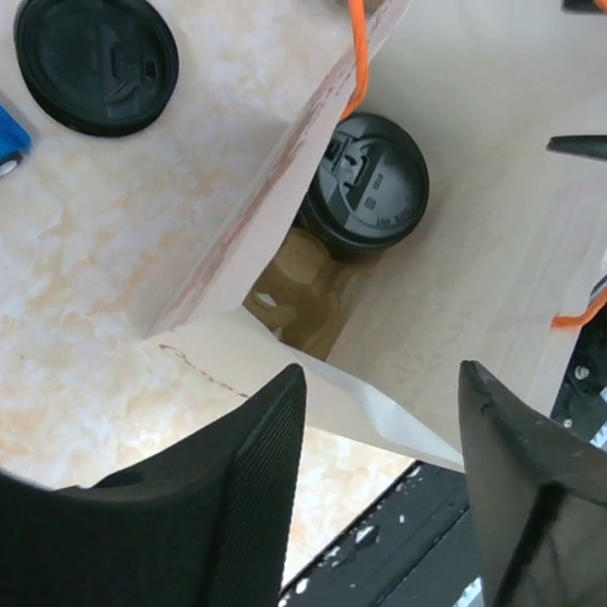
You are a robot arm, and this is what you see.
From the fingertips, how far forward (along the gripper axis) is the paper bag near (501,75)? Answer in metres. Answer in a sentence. Along the gripper's pointing direction, the paper bag near (501,75) lies ahead of the fingertips by 0.215 m.
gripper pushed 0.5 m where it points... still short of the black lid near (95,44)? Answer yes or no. no
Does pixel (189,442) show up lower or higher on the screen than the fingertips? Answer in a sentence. Pixel (189,442) is lower in the image.
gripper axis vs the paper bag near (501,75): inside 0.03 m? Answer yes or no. no
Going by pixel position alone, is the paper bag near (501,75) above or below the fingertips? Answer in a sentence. In the frame, the paper bag near (501,75) is above the fingertips.
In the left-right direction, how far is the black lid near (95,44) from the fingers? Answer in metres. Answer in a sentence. To be in line with the black lid near (95,44), the fingertips should slide 0.184 m left.
